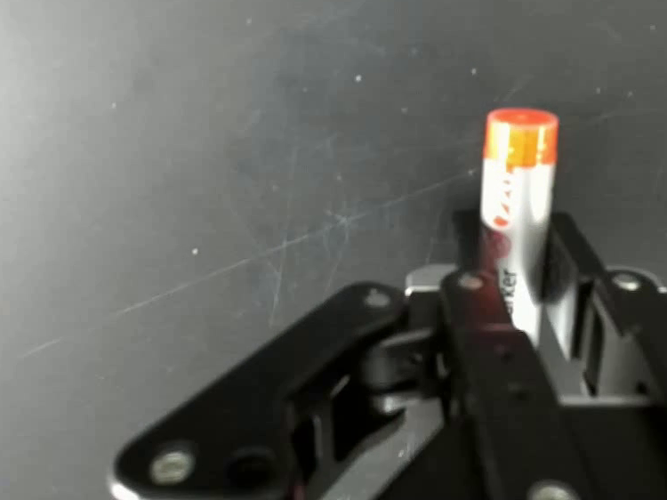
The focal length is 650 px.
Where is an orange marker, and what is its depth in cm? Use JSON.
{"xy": [522, 129], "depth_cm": 15.1}
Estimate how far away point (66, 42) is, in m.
0.161
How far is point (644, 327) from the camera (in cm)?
10.7
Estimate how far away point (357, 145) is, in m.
0.170
